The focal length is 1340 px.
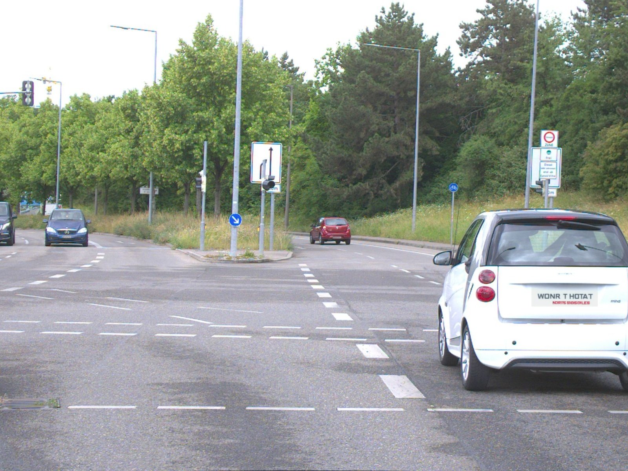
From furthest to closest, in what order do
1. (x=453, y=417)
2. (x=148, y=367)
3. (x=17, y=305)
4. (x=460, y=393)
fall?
(x=17, y=305) > (x=148, y=367) > (x=460, y=393) > (x=453, y=417)

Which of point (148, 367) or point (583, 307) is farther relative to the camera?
point (148, 367)

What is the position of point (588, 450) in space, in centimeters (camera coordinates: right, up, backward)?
(179, -139, -878)

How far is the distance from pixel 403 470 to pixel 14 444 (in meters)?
2.53

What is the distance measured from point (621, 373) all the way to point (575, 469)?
2683mm

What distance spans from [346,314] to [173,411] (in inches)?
414

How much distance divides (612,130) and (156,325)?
2496 inches

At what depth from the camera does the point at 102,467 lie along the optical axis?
7.99 metres

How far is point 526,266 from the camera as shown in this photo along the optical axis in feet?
35.6

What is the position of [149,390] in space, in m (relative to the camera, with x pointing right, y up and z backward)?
(-1.38, -1.29, -11.31)

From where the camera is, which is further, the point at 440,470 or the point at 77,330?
the point at 77,330

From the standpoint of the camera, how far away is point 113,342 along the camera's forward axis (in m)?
15.3

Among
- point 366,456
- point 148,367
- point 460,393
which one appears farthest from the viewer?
point 148,367

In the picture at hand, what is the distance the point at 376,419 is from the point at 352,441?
1.00 meters

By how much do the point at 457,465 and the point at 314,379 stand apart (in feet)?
13.6

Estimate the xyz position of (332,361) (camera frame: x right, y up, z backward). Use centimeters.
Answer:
(19, -128, -1378)

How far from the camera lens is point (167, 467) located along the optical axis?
26.3ft

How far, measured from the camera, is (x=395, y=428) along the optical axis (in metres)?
9.49

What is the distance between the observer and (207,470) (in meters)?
7.97

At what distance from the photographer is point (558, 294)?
10706 mm

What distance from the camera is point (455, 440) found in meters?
9.13

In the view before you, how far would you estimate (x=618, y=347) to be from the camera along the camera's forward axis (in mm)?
10739

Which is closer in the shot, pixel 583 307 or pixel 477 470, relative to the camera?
pixel 477 470
